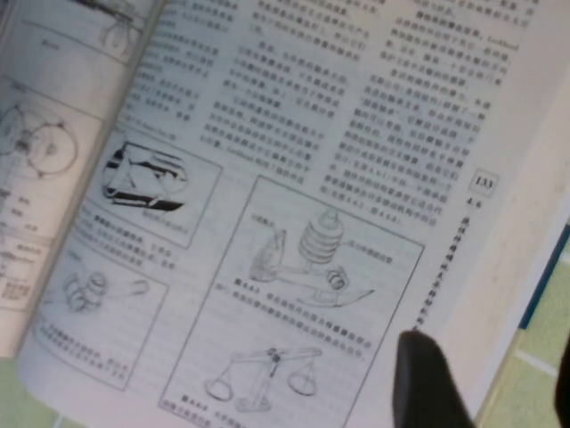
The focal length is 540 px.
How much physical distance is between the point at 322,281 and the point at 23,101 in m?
0.155

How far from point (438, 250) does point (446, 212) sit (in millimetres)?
15

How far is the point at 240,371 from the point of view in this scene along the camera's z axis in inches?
8.95

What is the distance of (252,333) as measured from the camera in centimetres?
22.6

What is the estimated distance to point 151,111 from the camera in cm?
23.8

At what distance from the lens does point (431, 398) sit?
0.292ft

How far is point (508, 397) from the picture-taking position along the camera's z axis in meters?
0.216

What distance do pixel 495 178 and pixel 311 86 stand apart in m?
0.081

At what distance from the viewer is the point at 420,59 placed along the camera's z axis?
21.5 cm

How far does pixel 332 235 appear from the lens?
8.68 inches

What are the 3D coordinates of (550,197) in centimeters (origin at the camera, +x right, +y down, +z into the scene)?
(10.3, -1.1, 21.1)

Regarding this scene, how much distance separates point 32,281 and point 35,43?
10.8cm

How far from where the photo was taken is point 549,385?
21.2 centimetres

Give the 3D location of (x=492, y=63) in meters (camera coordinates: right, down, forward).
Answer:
(0.080, -0.062, 0.210)

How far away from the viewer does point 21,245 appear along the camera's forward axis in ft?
0.810

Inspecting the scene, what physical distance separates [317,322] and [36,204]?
133 millimetres

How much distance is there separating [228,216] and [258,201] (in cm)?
1.4

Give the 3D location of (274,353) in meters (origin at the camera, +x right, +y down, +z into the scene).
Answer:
(-0.004, 0.053, 0.224)
